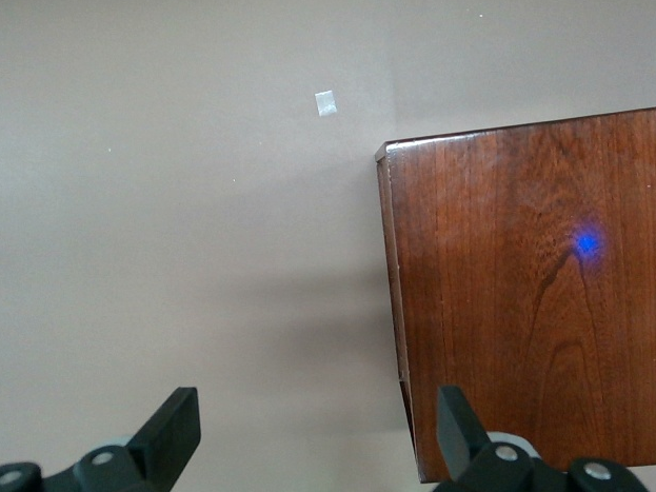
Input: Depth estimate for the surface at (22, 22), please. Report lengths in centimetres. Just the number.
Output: 55.8
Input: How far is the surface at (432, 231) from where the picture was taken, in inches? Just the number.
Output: 14.4
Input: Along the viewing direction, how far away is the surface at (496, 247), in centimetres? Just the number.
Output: 36.4
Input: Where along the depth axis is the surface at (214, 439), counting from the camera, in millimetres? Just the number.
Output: 644
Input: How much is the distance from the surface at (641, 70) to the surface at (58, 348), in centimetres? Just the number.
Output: 92.2
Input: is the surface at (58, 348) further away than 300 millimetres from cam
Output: yep
